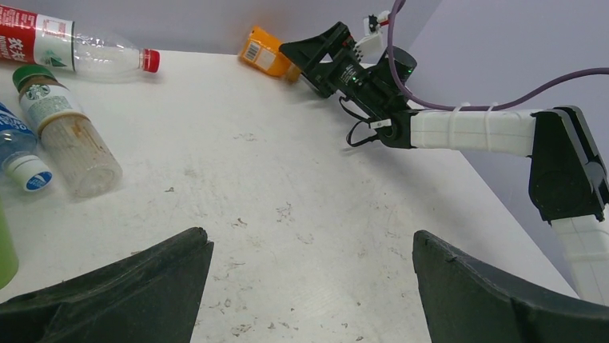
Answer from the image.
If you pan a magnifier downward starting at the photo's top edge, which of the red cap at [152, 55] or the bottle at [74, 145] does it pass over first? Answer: the red cap
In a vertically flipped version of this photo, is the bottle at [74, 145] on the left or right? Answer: left
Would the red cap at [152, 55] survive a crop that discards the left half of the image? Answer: no
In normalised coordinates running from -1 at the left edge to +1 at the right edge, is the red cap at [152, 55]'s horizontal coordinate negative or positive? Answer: negative
